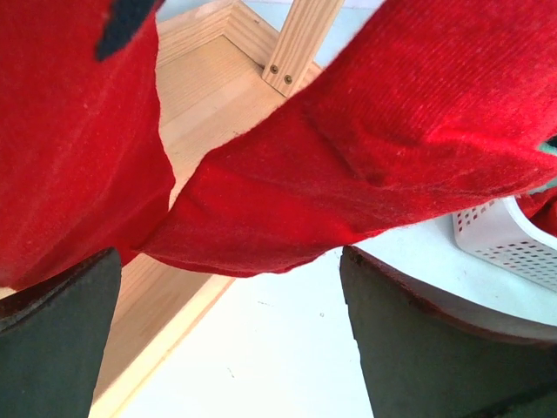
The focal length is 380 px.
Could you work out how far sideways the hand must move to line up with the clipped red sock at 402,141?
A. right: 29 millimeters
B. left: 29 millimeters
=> A. right: 29 millimeters
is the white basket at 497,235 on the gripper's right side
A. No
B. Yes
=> B. Yes
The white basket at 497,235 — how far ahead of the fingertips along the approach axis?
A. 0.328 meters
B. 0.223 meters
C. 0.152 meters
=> C. 0.152 meters
